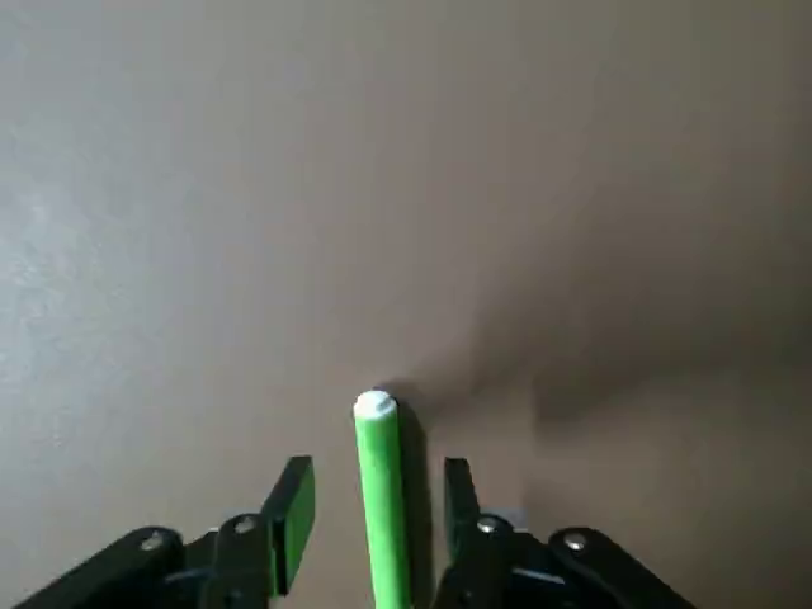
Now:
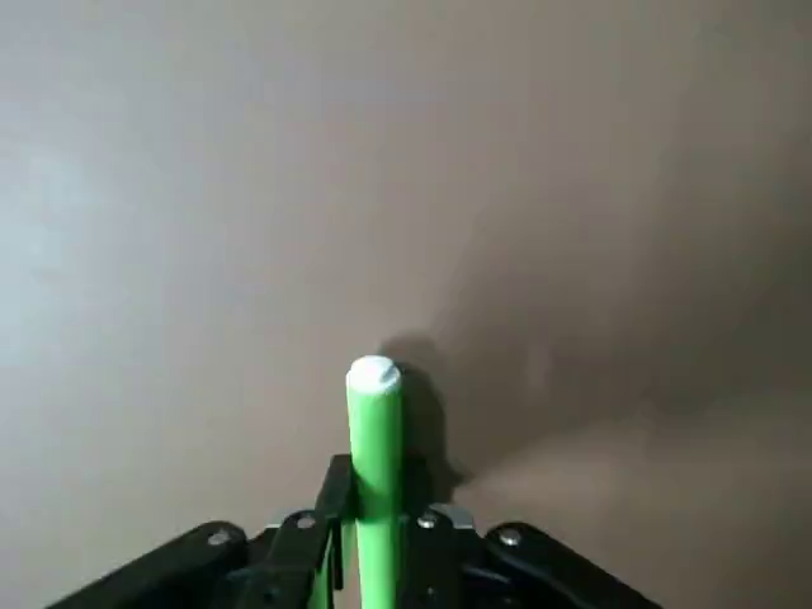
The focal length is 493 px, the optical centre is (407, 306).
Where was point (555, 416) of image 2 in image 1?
[427, 416]
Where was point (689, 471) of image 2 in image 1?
[546, 468]
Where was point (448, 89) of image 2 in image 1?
[325, 153]
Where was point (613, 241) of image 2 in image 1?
[457, 267]
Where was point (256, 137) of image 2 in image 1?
[186, 186]
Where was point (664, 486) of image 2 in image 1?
[527, 483]
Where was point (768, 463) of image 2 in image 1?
[610, 461]
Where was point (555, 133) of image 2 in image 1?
[404, 185]
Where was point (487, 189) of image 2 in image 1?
[358, 226]
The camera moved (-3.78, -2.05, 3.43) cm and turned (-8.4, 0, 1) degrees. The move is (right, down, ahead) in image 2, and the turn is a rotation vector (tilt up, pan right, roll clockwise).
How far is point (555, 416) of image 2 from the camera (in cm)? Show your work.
In image 1: (427, 416)
Lens distortion: small
Corrected for the turn = (427, 416) rotated by (8.4, 0, -1) degrees = (428, 342)
Disparity in x = 428 - 555 = -127 px
Pixels from centre = 428 - 407 = 21 px
Depth = (focal length * move right - pixels from centre * move ahead) / disparity = (493 * (-3.78) - 21 * 3.43) / (-127) = (-1863.54 - 72.03) / (-127) = -1935.57 / (-127) = 15.2 cm
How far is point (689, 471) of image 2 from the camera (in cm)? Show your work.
In image 1: (546, 468)
Lens distortion: small
Corrected for the turn = (546, 468) rotated by (8.4, 0, -1) degrees = (543, 389)
Disparity in x = 543 - 689 = -146 px
Pixels from centre = 543 - 407 = 136 px
Depth = (focal length * move right - pixels from centre * move ahead) / disparity = (493 * (-3.78) - 136 * 3.43) / (-146) = (-1863.54 - 466.48) / (-146) = -2330.02 / (-146) = 16.0 cm
